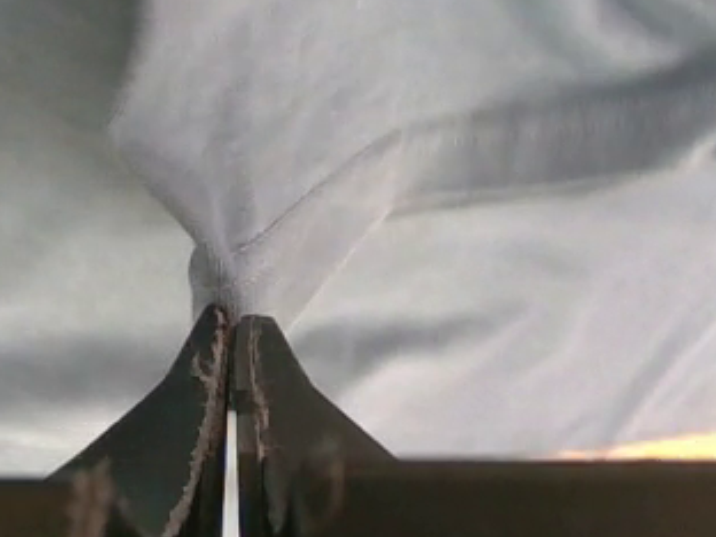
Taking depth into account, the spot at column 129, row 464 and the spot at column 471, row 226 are 18.8 centimeters apart.
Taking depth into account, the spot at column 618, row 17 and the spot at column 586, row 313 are 13.5 centimeters apart.
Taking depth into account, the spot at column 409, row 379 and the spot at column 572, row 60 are 11.2 centimeters apart.
